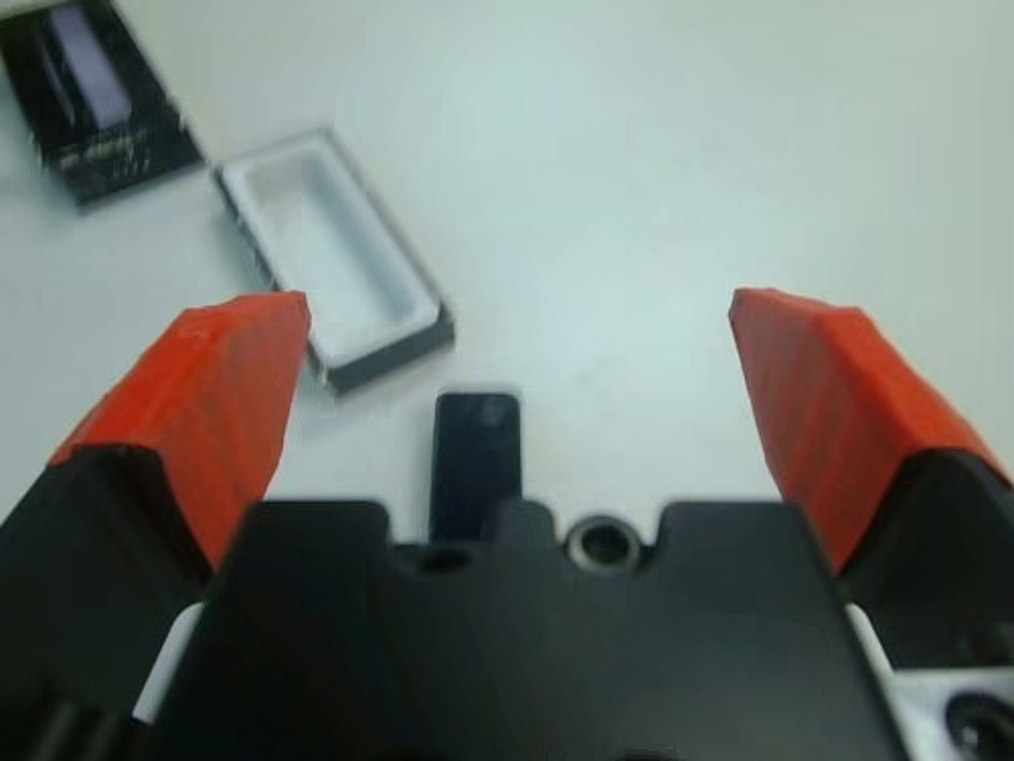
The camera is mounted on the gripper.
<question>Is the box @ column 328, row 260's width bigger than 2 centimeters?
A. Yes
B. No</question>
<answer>A</answer>
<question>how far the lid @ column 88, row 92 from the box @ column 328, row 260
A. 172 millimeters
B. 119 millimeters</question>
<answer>B</answer>
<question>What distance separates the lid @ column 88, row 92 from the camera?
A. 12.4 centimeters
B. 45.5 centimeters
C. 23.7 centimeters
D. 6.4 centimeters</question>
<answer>C</answer>
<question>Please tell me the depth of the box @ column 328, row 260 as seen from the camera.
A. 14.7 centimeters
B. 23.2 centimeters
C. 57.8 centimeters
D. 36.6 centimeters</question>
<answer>B</answer>
